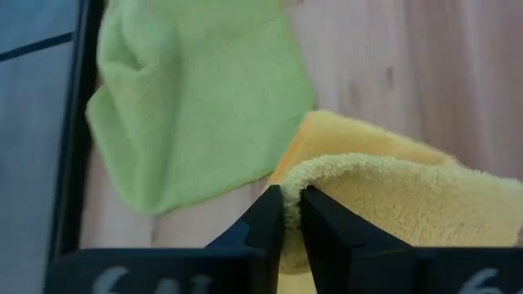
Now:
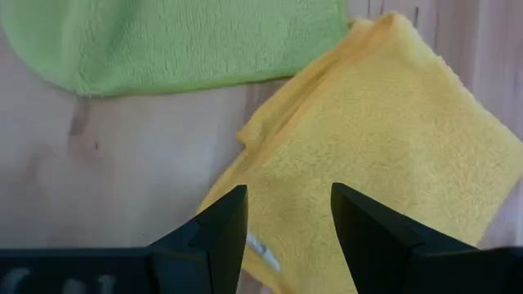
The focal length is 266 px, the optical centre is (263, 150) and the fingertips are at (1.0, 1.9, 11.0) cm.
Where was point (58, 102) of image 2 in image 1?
[140, 221]
